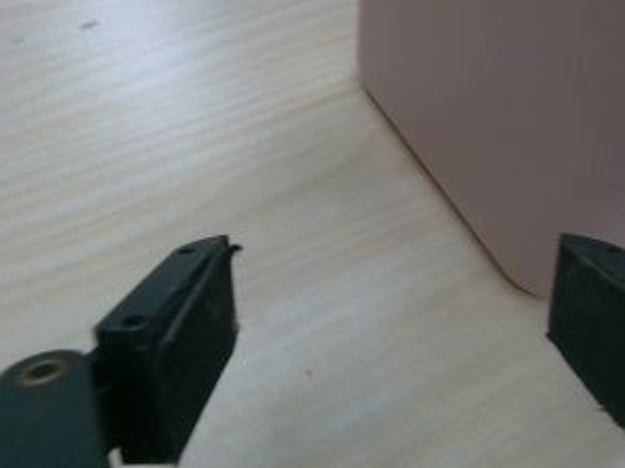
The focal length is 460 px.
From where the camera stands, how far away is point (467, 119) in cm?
15.0

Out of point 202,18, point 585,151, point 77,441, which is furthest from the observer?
point 202,18

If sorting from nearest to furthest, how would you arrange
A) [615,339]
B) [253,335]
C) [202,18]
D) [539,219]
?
1. [615,339]
2. [539,219]
3. [253,335]
4. [202,18]

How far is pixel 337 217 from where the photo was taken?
180 millimetres

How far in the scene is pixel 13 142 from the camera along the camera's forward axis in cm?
20.7

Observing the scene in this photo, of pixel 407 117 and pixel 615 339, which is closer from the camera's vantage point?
pixel 615 339

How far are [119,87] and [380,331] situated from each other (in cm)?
16.4

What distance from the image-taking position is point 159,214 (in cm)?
18.4

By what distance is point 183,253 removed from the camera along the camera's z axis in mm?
92

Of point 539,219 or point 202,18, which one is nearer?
point 539,219

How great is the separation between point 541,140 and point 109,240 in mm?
153

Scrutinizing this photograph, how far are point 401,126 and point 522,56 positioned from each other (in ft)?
0.297

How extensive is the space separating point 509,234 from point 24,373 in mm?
140

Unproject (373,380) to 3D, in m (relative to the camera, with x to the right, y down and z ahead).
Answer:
(0.020, 0.047, 0.148)

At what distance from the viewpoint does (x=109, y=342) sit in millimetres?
67

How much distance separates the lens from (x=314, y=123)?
0.205 m

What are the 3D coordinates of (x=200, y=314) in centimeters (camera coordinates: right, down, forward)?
(-1.9, 1.4, 8.1)

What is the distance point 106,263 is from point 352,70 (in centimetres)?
13.8

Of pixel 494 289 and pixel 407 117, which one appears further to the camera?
pixel 407 117

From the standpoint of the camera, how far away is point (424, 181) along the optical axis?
0.186 metres

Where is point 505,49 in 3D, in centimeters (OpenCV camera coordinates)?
(4.8, -4.6, 11.0)

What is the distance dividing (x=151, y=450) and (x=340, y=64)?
0.194 metres

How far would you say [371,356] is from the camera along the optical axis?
0.152 metres
